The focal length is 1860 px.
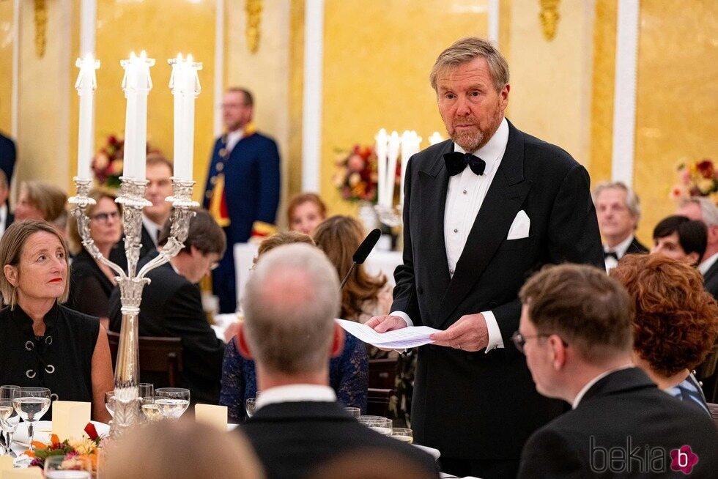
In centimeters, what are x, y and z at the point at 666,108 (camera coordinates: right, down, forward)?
(219, -94, 1329)

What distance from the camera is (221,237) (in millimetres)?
9281

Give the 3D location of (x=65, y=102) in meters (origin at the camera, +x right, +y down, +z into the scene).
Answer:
(-2.93, -1.37, 18.60)

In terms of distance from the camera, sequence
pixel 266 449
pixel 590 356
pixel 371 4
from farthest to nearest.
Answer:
pixel 371 4, pixel 590 356, pixel 266 449

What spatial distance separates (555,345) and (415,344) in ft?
4.10

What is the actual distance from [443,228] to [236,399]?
131 centimetres

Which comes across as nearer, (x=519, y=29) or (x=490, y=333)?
(x=490, y=333)

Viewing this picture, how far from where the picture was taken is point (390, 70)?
1584 cm

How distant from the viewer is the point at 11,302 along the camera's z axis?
6.59m

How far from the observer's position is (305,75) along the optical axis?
1623 centimetres

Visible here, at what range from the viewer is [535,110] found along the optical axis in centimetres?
1363

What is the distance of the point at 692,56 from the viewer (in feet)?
43.2

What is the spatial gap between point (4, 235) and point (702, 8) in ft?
24.2

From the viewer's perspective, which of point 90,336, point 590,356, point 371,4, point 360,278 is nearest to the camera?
point 590,356

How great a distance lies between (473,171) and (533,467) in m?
2.10

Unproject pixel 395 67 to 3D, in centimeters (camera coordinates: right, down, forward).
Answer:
(31, -146, 1581)

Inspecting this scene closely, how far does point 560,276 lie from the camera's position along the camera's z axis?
3.71m

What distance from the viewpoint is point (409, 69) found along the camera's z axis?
15.7m

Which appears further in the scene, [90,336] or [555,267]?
[90,336]

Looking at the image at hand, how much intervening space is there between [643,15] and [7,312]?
774cm

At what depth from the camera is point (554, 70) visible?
1353 centimetres

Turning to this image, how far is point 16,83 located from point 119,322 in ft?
36.3

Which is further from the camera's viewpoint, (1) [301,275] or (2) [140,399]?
(2) [140,399]
